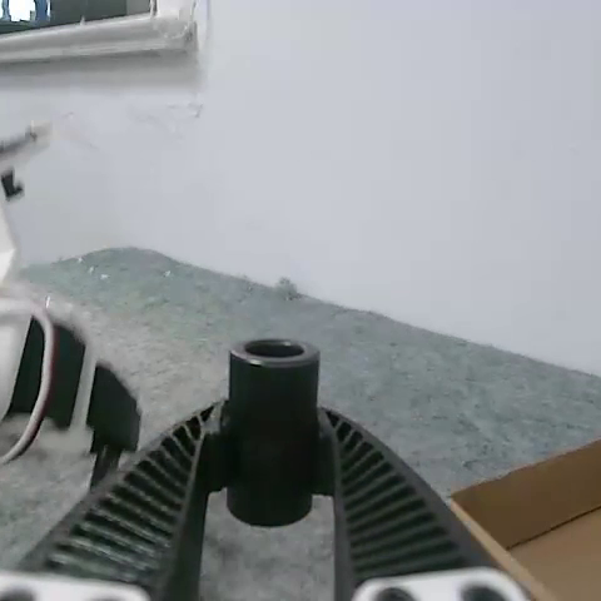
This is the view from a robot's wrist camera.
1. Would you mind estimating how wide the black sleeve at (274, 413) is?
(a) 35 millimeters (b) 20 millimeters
(b) 20 millimeters
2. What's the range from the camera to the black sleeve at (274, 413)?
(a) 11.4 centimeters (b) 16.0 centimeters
(a) 11.4 centimeters
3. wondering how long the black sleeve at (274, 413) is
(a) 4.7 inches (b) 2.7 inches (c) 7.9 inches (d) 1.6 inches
(d) 1.6 inches
